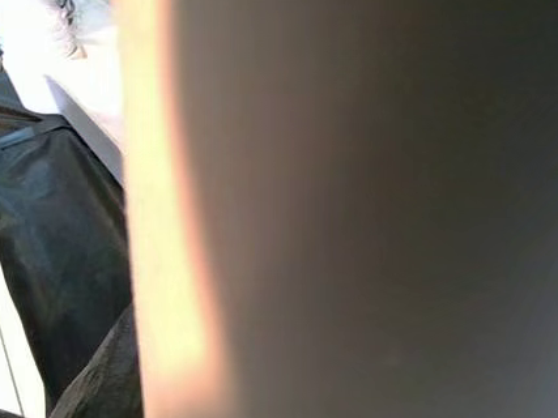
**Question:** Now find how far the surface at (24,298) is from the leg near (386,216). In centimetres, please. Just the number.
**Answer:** 23.0

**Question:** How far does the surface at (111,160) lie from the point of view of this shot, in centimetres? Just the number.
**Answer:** 29.4

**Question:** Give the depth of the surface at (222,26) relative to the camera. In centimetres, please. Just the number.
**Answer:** 4.5

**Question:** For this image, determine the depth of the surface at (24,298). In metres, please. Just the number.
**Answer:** 0.236

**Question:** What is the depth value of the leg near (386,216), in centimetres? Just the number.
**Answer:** 4.8

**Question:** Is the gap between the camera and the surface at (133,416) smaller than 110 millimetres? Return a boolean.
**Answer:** True

